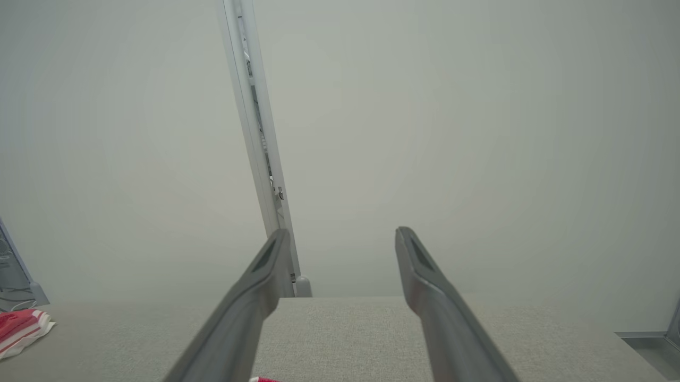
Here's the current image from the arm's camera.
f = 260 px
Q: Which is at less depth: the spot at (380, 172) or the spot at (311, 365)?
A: spot at (311, 365)
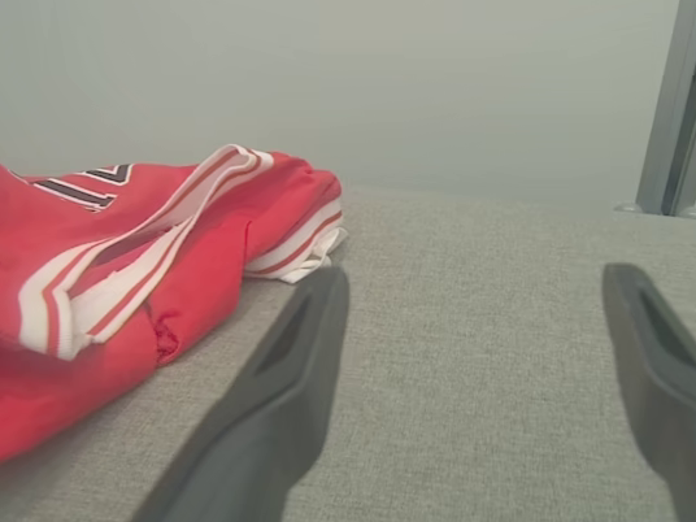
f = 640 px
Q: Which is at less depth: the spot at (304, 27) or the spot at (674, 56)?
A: spot at (674, 56)
